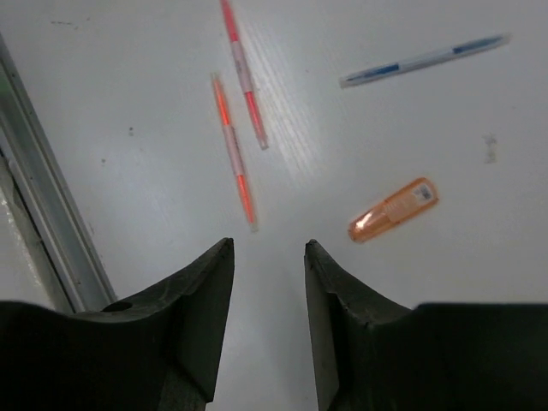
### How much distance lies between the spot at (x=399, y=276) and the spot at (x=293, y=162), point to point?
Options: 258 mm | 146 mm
146 mm

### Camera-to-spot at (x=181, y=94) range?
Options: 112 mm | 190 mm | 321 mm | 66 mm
321 mm

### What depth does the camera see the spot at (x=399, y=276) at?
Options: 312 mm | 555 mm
312 mm

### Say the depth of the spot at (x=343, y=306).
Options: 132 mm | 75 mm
75 mm

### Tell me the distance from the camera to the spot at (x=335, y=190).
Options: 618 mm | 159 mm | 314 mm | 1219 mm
314 mm

